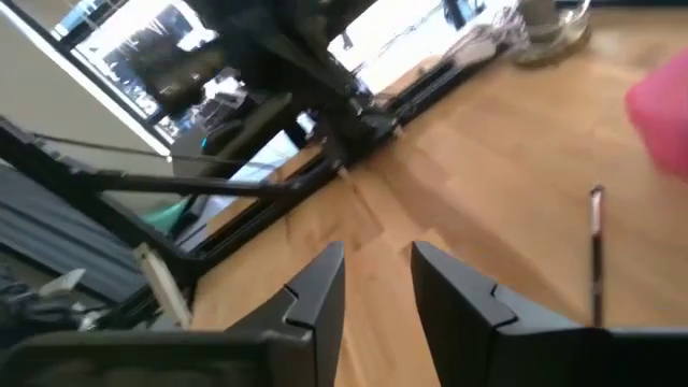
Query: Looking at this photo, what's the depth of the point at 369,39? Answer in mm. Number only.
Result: 3340
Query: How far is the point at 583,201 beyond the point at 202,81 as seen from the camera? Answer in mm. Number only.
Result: 62
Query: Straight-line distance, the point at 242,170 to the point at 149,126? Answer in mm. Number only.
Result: 2980
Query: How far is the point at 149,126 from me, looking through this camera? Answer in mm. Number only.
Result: 3213
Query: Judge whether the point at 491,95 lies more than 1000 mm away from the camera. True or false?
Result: False.
